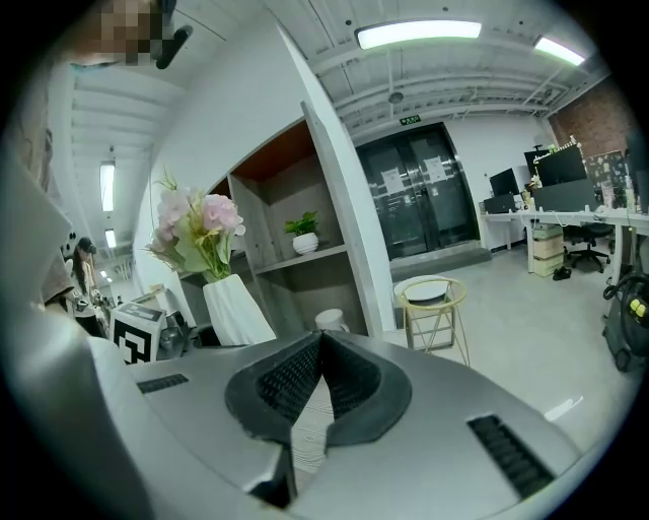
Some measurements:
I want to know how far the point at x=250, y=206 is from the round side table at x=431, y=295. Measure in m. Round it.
1.28
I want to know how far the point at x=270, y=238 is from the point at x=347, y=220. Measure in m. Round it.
0.28
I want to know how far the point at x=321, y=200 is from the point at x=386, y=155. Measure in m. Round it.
3.16
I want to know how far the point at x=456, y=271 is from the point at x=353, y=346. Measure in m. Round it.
3.24
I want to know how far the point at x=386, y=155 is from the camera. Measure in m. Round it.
2.62
